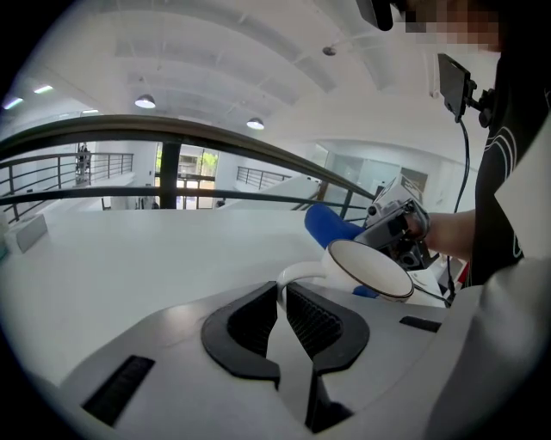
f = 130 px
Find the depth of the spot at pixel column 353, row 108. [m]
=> The depth is 2.27m.
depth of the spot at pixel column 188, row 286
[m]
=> Around 0.13m.
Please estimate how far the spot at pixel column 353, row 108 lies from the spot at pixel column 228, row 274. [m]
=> ~3.88m
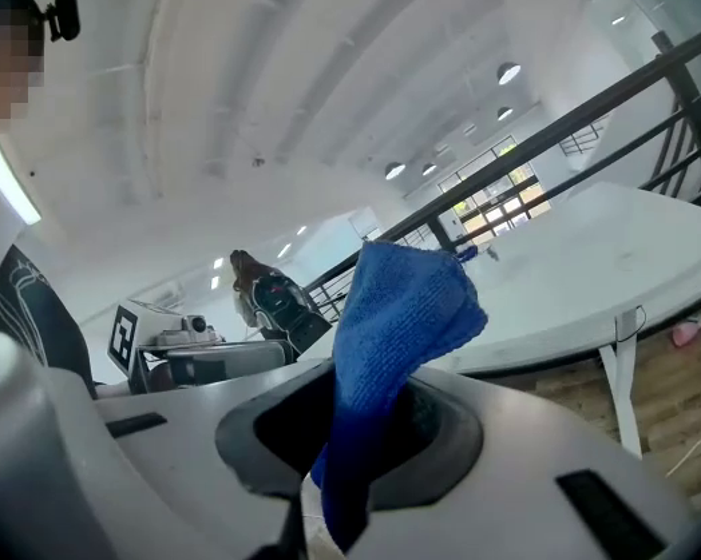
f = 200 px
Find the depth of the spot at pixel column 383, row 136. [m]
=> The depth is 4.17m.
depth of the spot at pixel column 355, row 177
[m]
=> Around 4.90m.
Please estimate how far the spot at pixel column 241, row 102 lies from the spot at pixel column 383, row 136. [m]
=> ~3.35m
